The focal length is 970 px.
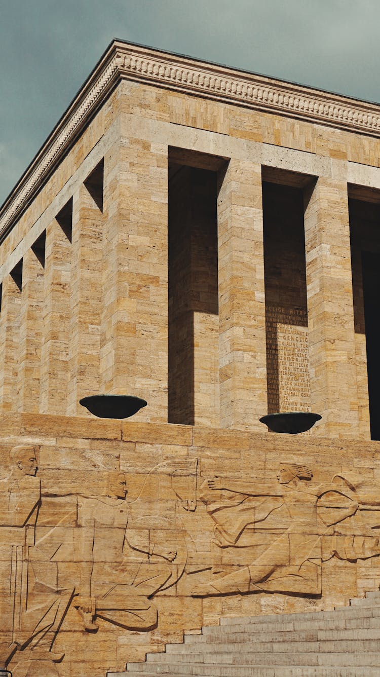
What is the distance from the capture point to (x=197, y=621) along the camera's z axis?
14.9 m

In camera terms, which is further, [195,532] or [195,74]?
[195,74]

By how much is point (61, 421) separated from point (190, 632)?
12.4 feet

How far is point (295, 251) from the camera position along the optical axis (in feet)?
85.5

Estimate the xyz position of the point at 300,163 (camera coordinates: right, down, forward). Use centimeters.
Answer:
(265, -419, 2312)

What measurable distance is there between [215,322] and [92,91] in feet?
20.9

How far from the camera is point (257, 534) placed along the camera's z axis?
51.0ft

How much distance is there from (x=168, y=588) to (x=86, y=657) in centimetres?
160

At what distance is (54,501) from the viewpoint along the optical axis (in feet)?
47.7

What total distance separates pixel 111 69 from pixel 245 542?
1174 cm

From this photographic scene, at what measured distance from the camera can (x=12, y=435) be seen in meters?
14.7

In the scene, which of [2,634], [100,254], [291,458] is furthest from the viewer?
[100,254]

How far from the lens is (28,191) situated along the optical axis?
1090 inches

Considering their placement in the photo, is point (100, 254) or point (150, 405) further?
point (100, 254)

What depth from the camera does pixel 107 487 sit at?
14.9 m

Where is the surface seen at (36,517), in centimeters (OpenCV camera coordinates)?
(-228, 266, 1438)

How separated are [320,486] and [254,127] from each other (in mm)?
10027

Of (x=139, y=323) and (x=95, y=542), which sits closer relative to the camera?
(x=95, y=542)

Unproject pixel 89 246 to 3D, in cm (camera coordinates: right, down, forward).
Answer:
(-241, -222, 2320)

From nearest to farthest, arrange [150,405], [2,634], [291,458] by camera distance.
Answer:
[2,634]
[291,458]
[150,405]

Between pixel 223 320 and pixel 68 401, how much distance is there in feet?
14.1

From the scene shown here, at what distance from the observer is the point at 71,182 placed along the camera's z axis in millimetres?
24625

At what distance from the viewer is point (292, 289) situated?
25.5 m
